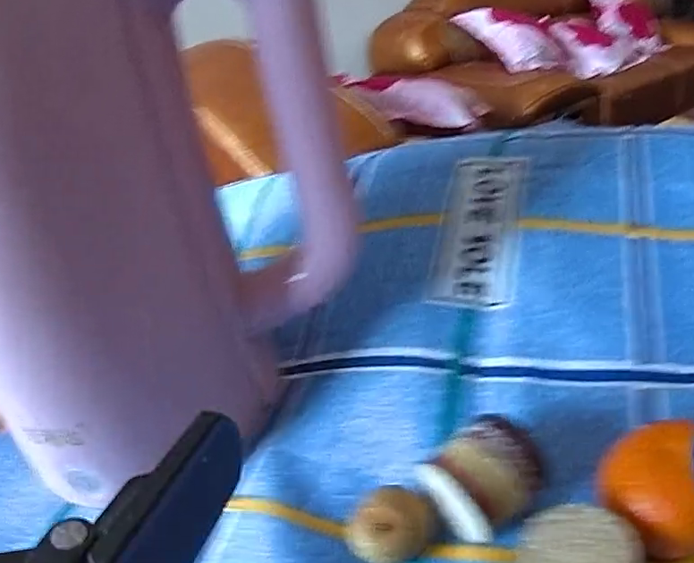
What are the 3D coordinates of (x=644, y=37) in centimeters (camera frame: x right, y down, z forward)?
(148.9, -128.1, 232.2)

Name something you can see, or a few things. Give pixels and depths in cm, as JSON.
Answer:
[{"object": "orange", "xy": [647, 491], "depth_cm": 12.9}, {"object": "small tan fruit", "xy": [392, 535], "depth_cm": 15.4}, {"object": "tall pink kettle", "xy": [79, 196], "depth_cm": 15.7}]

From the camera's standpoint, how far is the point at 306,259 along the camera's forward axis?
20.7 centimetres

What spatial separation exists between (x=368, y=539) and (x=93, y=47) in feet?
0.563

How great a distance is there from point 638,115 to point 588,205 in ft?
6.712

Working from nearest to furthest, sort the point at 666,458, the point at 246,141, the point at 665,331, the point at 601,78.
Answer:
1. the point at 666,458
2. the point at 665,331
3. the point at 246,141
4. the point at 601,78

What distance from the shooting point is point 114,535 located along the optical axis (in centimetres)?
7.4

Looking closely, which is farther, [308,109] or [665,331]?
[665,331]

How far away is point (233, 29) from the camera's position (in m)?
1.972

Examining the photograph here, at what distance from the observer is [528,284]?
0.233m

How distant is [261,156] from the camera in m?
0.884

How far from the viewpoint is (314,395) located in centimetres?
23.7

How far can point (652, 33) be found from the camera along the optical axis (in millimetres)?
2368

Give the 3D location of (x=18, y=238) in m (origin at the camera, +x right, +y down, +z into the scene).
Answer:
(-0.106, -0.012, 0.151)

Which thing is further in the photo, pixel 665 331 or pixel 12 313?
pixel 665 331

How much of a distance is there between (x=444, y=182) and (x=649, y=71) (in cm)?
231.4

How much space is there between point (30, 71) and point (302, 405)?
0.555 feet

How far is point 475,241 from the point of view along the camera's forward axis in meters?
0.257
